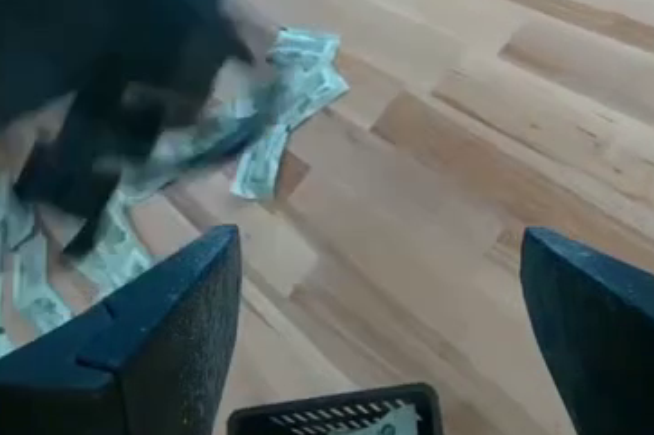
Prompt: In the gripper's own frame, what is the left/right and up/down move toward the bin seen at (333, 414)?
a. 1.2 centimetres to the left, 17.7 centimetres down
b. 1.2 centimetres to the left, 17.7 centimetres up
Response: a

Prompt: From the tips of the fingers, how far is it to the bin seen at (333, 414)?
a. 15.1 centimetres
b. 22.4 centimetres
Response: b

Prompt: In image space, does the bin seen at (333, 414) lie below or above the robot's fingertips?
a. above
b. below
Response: b

